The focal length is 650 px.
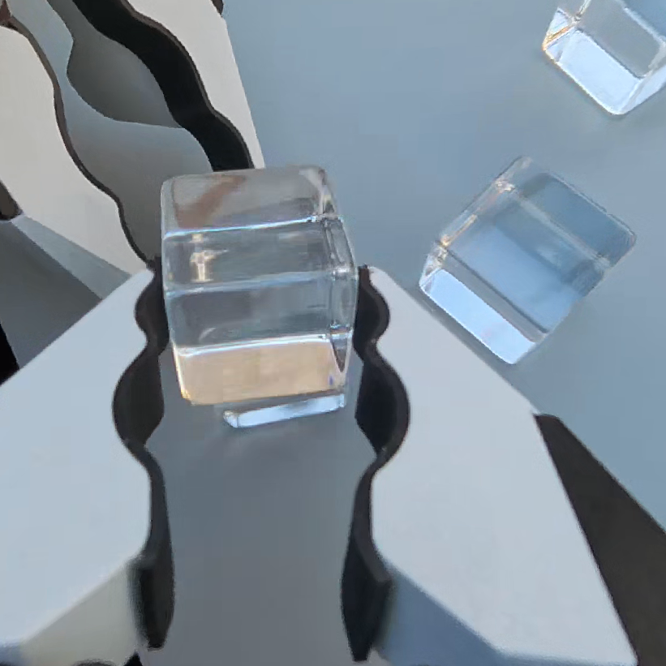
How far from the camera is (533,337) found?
0.18 meters

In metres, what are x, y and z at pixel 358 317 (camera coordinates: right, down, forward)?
(0.003, -0.003, 0.129)

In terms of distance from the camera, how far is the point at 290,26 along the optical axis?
0.805 ft

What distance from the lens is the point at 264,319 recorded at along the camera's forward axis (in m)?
0.13

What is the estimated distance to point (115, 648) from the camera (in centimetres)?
6.9

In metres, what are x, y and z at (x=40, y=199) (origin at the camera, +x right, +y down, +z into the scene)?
(-0.068, -0.031, 0.141)

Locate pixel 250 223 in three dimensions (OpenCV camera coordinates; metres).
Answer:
(-0.018, -0.023, 0.132)

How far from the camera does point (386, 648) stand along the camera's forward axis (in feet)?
0.25

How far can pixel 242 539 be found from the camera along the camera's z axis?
0.641 ft

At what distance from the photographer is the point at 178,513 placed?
7.76 inches

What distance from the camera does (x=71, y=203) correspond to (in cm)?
14.7

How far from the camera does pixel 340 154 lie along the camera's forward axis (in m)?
0.23
